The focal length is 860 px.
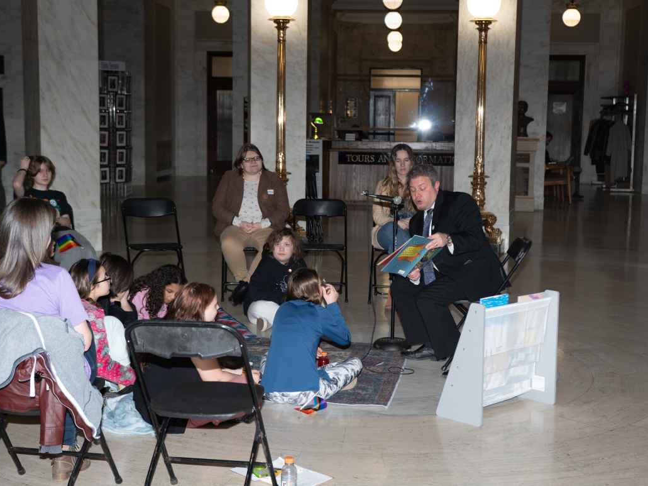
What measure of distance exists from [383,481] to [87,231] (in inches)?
248

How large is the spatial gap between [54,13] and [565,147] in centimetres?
1497

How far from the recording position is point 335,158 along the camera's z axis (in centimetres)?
1455

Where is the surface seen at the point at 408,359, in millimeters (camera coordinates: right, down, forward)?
(524, 723, 5331)

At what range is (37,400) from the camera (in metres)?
3.18

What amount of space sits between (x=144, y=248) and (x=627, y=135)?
1433 cm

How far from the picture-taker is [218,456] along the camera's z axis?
3.76 metres

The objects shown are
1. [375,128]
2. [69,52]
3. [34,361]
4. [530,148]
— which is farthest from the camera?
[375,128]

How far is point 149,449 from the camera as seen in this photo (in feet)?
12.6

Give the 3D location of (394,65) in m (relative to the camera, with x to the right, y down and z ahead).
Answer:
(1.81, -4.55, 22.00)

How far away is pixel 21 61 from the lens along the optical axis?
1290 centimetres

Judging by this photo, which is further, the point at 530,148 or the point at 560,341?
the point at 530,148

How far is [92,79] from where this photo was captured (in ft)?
29.6

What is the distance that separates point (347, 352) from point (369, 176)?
9335mm

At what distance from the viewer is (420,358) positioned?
533 cm

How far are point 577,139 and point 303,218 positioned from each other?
1195 centimetres

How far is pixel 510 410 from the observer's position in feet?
14.5

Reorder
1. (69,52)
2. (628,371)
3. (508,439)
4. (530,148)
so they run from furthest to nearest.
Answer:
1. (530,148)
2. (69,52)
3. (628,371)
4. (508,439)

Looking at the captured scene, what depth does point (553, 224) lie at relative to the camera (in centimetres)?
1230

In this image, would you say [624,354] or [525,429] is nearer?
[525,429]

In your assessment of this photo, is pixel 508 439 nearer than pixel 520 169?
Yes

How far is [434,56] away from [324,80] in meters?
4.83

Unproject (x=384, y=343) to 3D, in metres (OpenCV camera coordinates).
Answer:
(0.39, 0.65, 5.55)
